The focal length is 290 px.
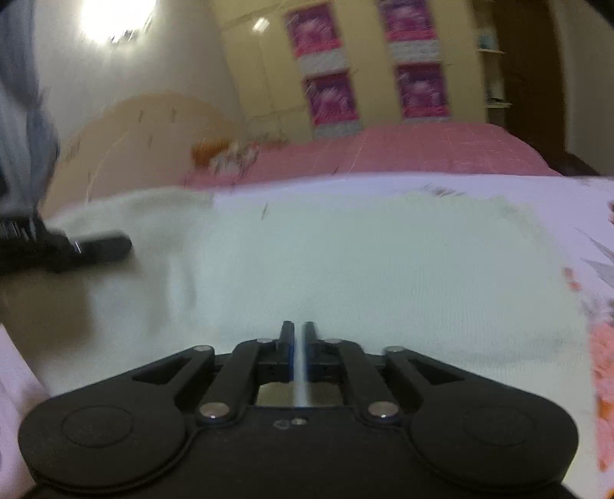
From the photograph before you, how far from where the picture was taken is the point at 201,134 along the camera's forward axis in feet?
5.590

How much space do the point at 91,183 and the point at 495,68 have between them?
3116mm

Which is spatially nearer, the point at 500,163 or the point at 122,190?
the point at 500,163

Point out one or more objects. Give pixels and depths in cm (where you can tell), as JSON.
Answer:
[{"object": "pink blanket", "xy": [441, 154], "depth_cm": 106.0}, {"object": "cream cloth", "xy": [383, 276]}]

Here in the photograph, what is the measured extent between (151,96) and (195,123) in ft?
1.294

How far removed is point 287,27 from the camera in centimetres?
170.1

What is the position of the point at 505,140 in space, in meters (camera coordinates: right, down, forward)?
(1.031, -0.620, 1.089)

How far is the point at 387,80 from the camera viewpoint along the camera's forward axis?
181.7 centimetres

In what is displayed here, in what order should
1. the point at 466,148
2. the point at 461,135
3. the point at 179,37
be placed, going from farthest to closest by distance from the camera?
the point at 179,37, the point at 461,135, the point at 466,148

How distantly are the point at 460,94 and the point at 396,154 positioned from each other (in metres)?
1.297

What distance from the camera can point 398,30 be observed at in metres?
1.532

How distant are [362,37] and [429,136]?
1.098m

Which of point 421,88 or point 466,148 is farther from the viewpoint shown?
point 421,88

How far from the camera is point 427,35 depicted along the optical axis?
1.486 meters

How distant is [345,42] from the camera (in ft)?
5.571

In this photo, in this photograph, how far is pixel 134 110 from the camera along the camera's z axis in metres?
1.191

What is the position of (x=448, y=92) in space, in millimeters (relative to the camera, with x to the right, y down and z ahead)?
(1130, -1317, 1728)

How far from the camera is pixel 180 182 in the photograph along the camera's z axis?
1561 mm
